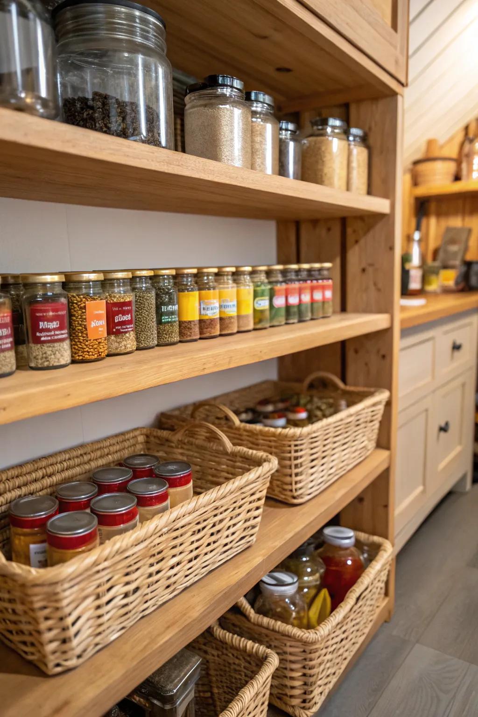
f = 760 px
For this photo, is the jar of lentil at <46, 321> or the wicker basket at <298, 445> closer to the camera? the jar of lentil
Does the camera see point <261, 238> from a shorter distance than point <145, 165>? no
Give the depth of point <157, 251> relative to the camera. ~1.29 m
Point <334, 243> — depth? ~1.54 m
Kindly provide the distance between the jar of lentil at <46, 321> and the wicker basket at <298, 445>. ~0.49 m
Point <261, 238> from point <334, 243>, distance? ~0.15 m
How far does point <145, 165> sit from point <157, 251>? ~0.42 m
